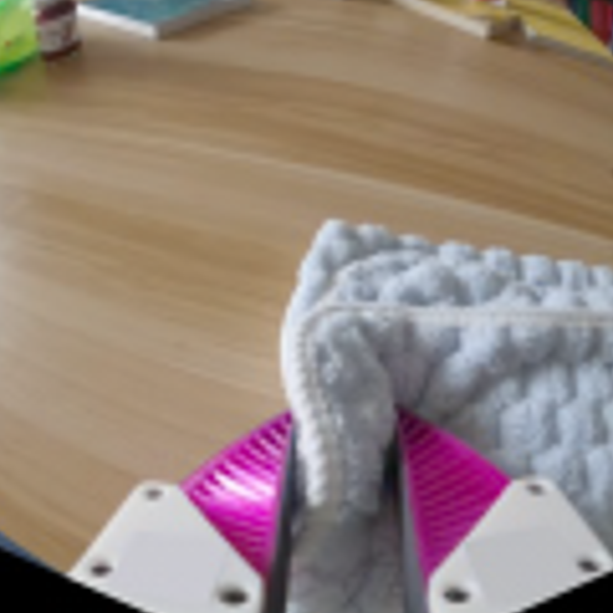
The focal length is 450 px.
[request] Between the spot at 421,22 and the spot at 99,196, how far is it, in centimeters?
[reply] roughly 49.6 centimeters
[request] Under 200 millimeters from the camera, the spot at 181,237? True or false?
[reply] false
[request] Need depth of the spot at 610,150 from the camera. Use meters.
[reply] roughly 0.365 meters
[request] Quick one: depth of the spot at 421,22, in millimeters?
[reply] roughly 515 millimeters
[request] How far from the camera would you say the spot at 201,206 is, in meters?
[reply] roughly 0.285 meters
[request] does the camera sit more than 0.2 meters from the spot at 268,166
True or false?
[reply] true
